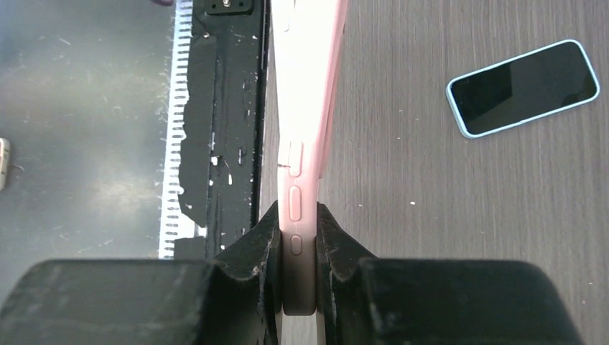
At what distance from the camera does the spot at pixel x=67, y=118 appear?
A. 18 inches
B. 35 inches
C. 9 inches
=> A. 18 inches
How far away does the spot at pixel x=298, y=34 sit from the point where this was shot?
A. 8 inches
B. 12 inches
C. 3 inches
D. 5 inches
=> C. 3 inches
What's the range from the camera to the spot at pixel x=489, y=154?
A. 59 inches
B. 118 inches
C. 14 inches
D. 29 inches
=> C. 14 inches
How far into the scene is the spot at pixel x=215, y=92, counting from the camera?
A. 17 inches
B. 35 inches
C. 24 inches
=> A. 17 inches
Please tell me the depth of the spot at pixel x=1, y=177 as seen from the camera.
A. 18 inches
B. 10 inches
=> A. 18 inches
